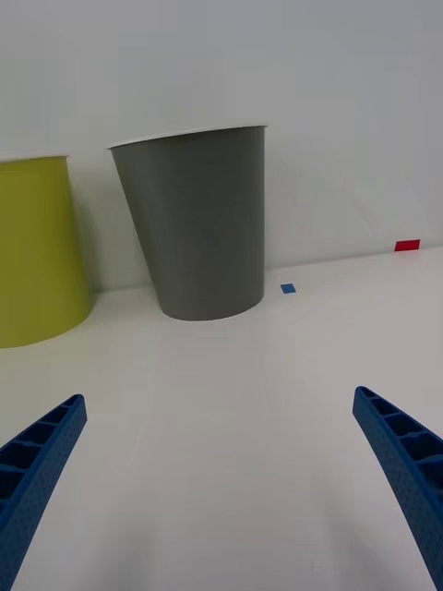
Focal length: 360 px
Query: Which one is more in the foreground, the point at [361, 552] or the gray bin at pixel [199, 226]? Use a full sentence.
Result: Weighing the point at [361, 552] against the gray bin at pixel [199, 226] for camera distance, the nearer is the point at [361, 552].
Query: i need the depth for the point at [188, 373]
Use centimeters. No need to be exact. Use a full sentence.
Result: The camera is separated from the point at [188, 373] by 37 centimeters.
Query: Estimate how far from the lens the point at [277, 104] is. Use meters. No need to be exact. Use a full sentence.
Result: Relative to the camera, the point at [277, 104] sits at a depth of 0.55 meters.
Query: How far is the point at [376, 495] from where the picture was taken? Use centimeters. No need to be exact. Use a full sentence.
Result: From the viewpoint of this photo, the point at [376, 495] is 22 centimeters away.
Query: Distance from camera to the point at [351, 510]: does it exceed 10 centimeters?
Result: yes
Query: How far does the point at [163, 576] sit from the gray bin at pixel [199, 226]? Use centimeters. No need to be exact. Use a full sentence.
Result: The straight-line distance between the gray bin at pixel [199, 226] and the point at [163, 576] is 33 centimeters.
